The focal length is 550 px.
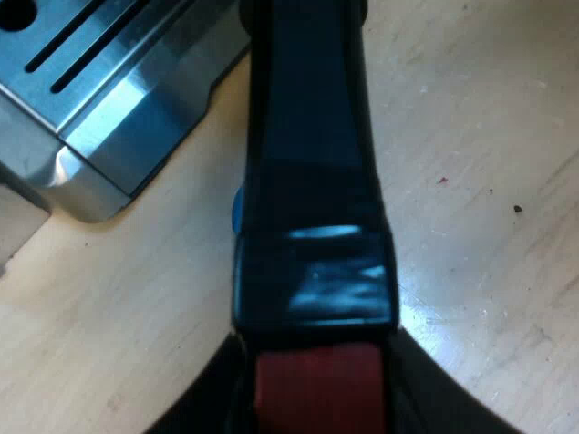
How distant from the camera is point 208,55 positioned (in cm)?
25.8

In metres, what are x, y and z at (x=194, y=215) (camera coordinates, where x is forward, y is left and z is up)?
(0.279, 0.048, 0.001)

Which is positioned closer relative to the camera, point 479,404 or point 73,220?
point 479,404

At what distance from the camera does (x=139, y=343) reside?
262mm

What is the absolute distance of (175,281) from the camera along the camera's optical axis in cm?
27.0

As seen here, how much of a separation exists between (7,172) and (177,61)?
86 millimetres

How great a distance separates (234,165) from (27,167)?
9.6 centimetres

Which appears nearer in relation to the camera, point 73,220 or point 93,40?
point 93,40

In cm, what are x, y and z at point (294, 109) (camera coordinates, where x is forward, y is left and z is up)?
(9.5, -0.1, 1.8)

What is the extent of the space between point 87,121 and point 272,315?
0.585 feet

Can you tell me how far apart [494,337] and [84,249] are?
0.202m

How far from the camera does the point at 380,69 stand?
0.978 ft

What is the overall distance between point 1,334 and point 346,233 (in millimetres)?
236

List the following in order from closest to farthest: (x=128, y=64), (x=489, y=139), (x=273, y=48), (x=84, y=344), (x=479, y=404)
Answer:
(x=479, y=404)
(x=273, y=48)
(x=128, y=64)
(x=84, y=344)
(x=489, y=139)

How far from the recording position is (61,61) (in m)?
0.239

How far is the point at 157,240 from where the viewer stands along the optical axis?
0.276m

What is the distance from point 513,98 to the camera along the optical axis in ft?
0.956

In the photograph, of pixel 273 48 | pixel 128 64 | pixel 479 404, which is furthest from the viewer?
pixel 128 64

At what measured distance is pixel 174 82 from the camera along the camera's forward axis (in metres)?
0.249

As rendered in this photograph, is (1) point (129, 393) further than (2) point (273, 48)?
Yes

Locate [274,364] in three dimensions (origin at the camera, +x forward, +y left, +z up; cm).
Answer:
(8.5, 0.2, -2.3)

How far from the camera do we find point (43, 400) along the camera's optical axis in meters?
0.257

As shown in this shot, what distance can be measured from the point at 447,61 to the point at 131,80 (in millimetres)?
164
